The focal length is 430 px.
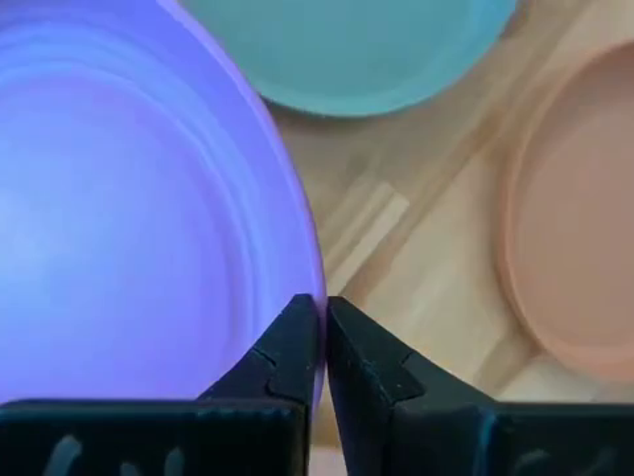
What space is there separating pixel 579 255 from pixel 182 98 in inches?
9.44

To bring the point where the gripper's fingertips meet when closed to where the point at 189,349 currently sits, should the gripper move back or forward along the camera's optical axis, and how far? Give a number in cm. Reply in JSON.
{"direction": "forward", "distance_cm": 2.3}

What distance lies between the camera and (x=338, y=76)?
200mm

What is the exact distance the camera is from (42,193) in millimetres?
133

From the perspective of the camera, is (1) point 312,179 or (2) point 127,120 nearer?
(2) point 127,120

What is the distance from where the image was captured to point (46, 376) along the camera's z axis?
0.476 feet

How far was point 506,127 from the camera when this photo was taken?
23.5cm

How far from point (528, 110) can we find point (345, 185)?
0.113m

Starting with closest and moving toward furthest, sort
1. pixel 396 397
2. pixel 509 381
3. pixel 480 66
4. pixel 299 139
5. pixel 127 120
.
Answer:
pixel 396 397 < pixel 127 120 < pixel 299 139 < pixel 480 66 < pixel 509 381

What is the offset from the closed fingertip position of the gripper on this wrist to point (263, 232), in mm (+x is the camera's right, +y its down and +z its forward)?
(-17, -22, 6)

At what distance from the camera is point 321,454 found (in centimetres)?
22.1

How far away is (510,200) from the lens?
219mm

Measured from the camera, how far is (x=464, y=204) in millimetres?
232

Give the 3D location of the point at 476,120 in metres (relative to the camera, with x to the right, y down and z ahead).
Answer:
(0.082, -0.061, 0.229)

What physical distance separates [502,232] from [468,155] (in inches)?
1.71

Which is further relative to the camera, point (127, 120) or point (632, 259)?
point (632, 259)

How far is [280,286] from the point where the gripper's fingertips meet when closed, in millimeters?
15

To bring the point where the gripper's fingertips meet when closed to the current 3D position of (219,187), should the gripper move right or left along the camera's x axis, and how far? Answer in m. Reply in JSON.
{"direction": "left", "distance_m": 0.029}

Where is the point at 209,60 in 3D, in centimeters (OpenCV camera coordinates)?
(-2.6, -4.2, 10.0)

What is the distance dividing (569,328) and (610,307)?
0.104ft

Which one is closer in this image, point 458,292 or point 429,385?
point 429,385

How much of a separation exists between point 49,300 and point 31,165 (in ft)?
0.149

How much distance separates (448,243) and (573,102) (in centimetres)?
10.4

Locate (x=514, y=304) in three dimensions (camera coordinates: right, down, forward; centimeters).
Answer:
(10.4, 3.5, 23.4)

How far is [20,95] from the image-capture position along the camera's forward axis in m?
0.127

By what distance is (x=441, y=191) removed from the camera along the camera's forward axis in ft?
0.745

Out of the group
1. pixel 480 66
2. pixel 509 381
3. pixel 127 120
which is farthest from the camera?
pixel 509 381
